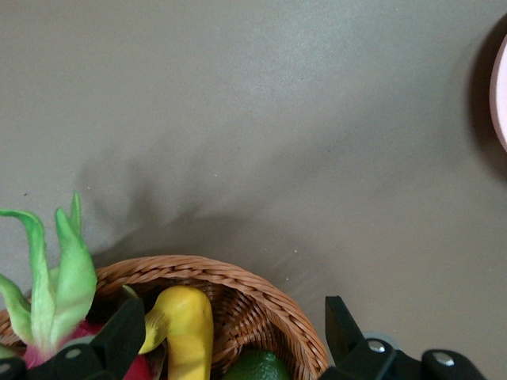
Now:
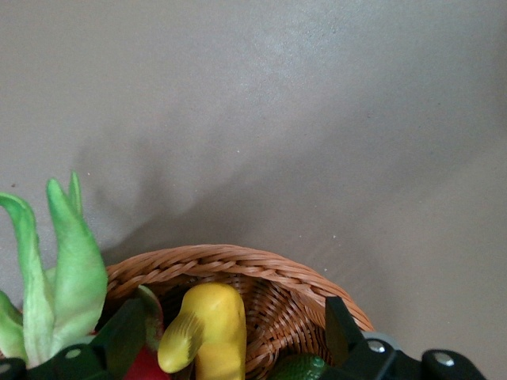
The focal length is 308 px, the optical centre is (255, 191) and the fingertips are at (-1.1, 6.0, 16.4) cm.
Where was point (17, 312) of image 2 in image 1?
[26, 301]
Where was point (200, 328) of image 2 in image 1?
[167, 321]
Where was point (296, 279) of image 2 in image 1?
[252, 287]
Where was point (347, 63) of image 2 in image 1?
[312, 105]
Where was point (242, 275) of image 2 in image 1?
[208, 281]
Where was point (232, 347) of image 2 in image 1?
[197, 339]
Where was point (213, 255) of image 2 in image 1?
[184, 264]
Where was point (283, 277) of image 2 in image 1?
[241, 285]
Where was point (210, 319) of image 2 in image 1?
[176, 315]
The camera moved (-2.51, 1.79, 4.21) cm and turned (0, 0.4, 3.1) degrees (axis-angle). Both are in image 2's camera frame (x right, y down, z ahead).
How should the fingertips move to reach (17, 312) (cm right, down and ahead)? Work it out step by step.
Same point in image 1: (26, 301)
Lens distortion: small
With the camera's turn undone = (26, 301) rotated by (0, -0.4, -3.1) degrees = (29, 314)
Parallax in x = 29 − 17 = 12 px
Pixels from centre = 29 − 255 = -226 px
Depth = (focal length × move right − pixels from centre × move ahead) ÷ parallax = (308 × (-2.51) − (-226) × 4.21) ÷ 12 = (-773.08 − (-951.46)) ÷ 12 = 178.38 ÷ 12 = 14.9 cm
Right of the camera ≈ -11.7 cm
Down from the camera ≈ 5.9 cm
Offset = (right, down, depth) − fingertips = (-11.7, 5.9, 14.9) − (-1.1, 6.0, 16.4) = (-10.6, -0.1, -1.5) cm
Would the fingertips close on that exact spot? no
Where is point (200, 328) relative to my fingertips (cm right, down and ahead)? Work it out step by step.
Same point in image 1: (167, 321)
Lens distortion: small
With the camera's turn undone = (167, 321) rotated by (0, -0.4, -3.1) degrees = (172, 326)
Parallax in x = 172 − 200 = -28 px
Pixels from centre = 172 − 255 = -83 px
Depth = (focal length × move right − pixels from centre × move ahead) ÷ parallax = (308 × (-2.51) − (-83) × 4.21) ÷ (-28) = (-773.08 − (-349.43)) ÷ (-28) = -423.65 ÷ (-28) = 15.1 cm
Right of the camera = (x − centre x) × depth ÷ focal length = (200 − 255) × 15.1 ÷ 308 = -2.7 cm
Down from the camera = (y − centre y) × depth ÷ focal length = (328 − 191) × 15.1 ÷ 308 = 6.7 cm
Offset = (right, down, depth) − fingertips = (-2.7, 6.7, 15.1) − (-1.1, 6.0, 16.4) = (-1.6, 0.7, -1.3) cm
Would the fingertips close on that exact spot? yes
